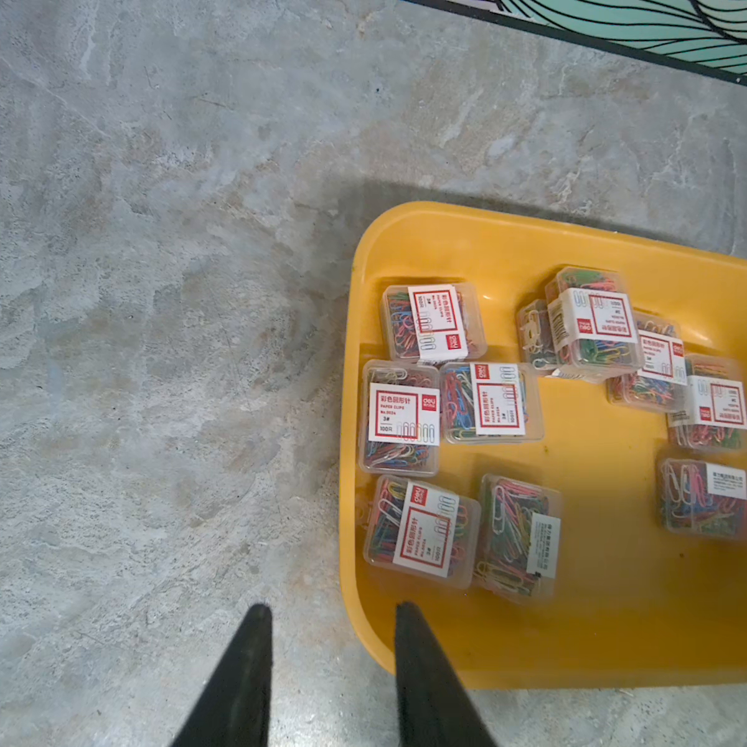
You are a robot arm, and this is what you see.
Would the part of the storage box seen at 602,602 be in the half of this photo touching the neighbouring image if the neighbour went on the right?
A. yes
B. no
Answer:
A.
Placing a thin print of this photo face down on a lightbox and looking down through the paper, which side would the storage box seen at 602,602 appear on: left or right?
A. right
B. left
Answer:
B.
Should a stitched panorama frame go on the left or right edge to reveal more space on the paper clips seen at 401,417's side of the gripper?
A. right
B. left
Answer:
A.
